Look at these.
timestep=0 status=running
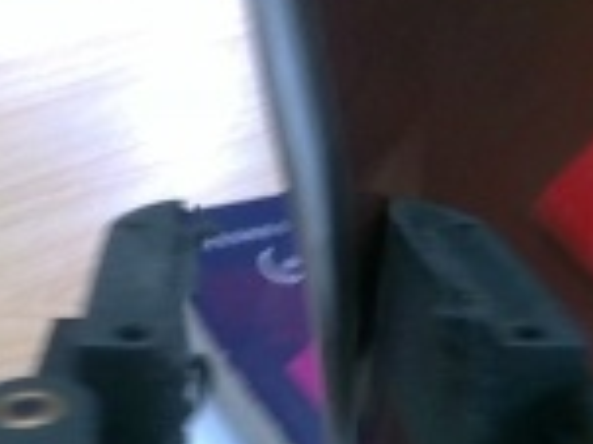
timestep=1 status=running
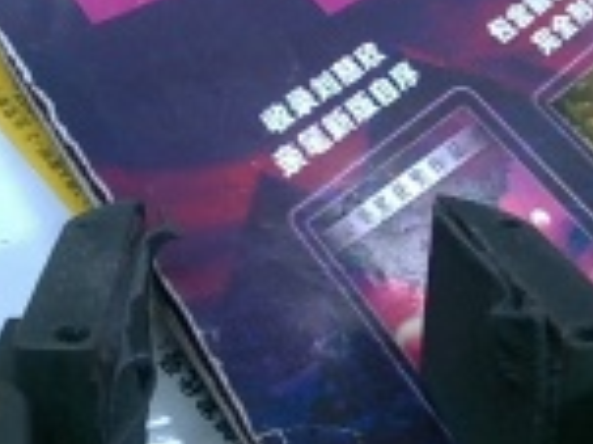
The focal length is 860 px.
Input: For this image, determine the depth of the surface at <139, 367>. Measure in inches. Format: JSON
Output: {"answer_in": 3.3}
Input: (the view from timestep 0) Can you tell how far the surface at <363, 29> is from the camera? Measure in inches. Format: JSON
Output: {"answer_in": 3.5}
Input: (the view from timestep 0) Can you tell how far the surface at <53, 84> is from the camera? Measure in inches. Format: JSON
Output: {"answer_in": 13.9}
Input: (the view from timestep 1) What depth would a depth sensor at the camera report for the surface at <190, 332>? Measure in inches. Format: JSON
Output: {"answer_in": 3.8}
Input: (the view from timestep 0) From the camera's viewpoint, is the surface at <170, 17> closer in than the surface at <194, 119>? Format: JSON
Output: {"answer": false}
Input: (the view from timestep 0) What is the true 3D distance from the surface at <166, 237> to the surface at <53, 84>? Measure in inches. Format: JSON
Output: {"answer_in": 10.7}
